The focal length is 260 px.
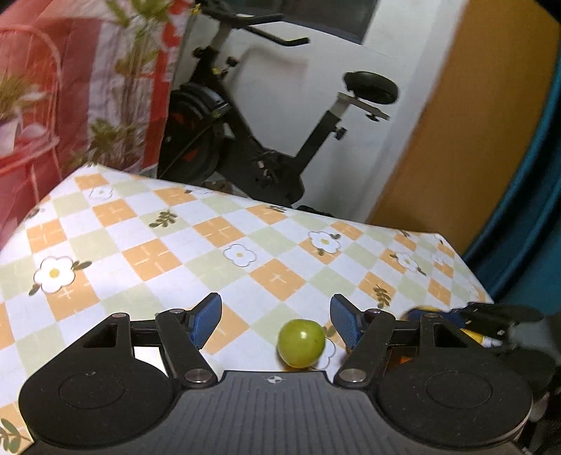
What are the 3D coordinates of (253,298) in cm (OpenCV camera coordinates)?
(-2.6, 7.0, 29.3)

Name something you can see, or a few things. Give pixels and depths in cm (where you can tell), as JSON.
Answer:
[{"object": "green fruit", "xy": [301, 343], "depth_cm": 22.0}, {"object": "exercise bike", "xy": [275, 172]}, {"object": "table", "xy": [140, 245], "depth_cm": 29.8}]

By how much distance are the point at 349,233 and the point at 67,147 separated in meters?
0.821

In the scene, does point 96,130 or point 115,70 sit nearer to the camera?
point 115,70

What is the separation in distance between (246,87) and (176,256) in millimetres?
1162

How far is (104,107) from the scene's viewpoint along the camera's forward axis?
638 mm

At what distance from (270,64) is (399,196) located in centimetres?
92.3

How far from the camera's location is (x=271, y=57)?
41.68 inches

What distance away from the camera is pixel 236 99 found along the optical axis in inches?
47.80

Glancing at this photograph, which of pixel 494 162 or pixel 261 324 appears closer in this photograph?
pixel 261 324

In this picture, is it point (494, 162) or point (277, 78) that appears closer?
point (494, 162)

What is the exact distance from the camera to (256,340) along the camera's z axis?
0.824 feet

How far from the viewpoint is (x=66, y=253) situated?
9.47 inches

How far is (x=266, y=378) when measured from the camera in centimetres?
6.0

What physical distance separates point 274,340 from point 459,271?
0.512m

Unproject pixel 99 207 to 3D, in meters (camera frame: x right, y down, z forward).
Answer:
(-0.260, -0.043, 0.322)

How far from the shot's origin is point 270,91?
1.148m

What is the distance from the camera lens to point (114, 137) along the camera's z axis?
2.437ft
